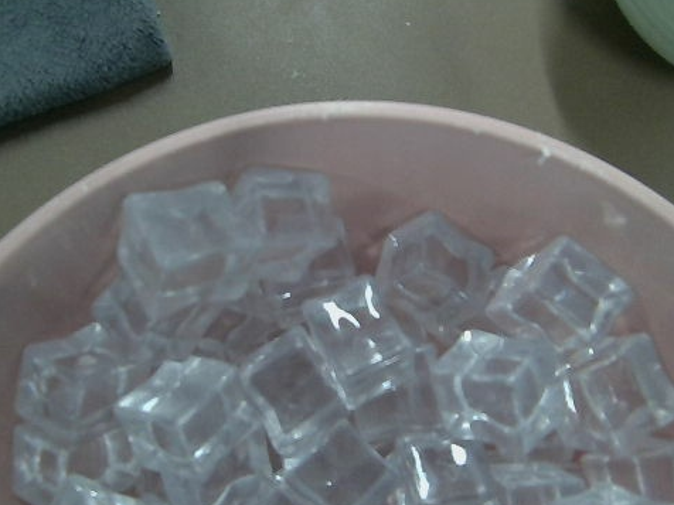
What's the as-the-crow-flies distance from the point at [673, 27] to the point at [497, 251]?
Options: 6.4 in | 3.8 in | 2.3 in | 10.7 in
3.8 in
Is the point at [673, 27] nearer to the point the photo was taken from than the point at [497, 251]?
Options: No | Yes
No
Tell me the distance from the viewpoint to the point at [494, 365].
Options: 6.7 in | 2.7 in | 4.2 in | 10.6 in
6.7 in
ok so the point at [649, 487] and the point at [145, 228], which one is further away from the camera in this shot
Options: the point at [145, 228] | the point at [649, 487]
the point at [649, 487]
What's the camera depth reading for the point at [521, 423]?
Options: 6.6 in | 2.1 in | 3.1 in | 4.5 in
6.6 in
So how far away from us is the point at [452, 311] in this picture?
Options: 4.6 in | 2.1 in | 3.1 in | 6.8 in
6.8 in
